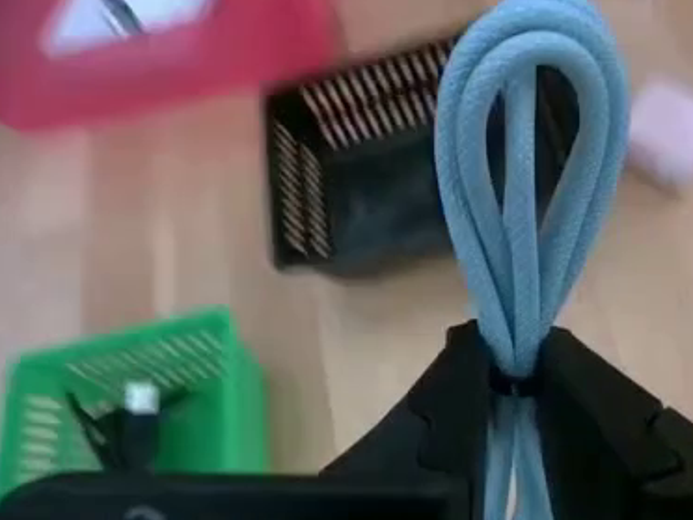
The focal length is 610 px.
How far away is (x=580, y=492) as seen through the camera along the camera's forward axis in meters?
0.075

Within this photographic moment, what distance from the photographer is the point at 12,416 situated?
294mm

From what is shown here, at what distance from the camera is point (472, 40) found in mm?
83

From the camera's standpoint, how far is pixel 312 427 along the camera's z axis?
298mm

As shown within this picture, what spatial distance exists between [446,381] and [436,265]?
9.14 inches

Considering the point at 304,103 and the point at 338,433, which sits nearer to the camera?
the point at 338,433

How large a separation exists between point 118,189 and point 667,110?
33.2 cm

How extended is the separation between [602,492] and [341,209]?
283mm

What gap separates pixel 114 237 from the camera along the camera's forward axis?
0.394 metres

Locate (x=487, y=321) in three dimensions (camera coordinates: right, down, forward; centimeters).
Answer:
(2.2, 1.0, 9.1)

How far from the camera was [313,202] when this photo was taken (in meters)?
0.333

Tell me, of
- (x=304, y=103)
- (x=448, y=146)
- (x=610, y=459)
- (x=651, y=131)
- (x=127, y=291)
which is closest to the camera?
(x=610, y=459)

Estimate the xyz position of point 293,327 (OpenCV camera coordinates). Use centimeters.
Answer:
(-2.6, 3.5, 32.6)

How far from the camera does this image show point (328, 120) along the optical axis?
0.341 m

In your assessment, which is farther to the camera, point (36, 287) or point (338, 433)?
point (36, 287)

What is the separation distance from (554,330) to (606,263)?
0.201 meters

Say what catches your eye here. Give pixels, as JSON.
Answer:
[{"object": "light-blue looped cord", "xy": [515, 196]}]

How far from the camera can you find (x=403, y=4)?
1.312ft
